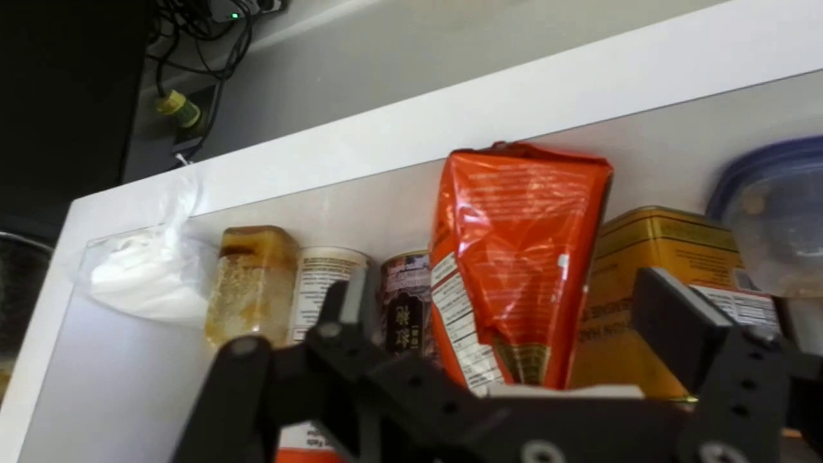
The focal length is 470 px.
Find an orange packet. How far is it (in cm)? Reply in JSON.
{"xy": [521, 197], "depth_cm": 19.0}
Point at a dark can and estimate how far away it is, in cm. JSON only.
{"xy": [404, 271], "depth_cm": 32.2}
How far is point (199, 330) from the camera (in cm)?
38.4
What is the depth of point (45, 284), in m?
0.333
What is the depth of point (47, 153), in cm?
36.3
